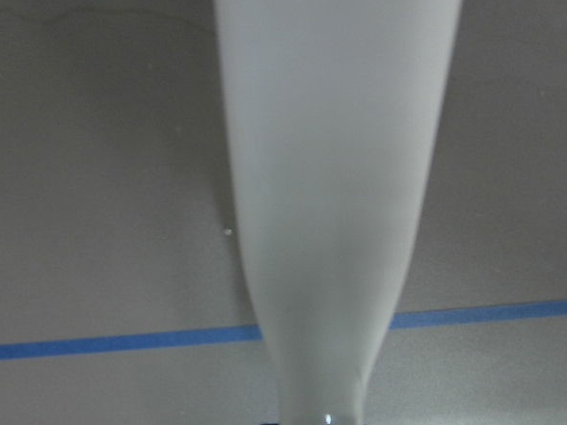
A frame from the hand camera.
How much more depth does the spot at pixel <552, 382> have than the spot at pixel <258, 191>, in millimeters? 84
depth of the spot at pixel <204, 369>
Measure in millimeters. 226
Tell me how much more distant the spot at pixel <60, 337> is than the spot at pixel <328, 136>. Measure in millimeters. 53
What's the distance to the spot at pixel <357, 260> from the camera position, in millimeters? 179
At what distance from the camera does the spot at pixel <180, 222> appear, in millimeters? 178
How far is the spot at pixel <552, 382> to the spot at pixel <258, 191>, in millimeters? 206
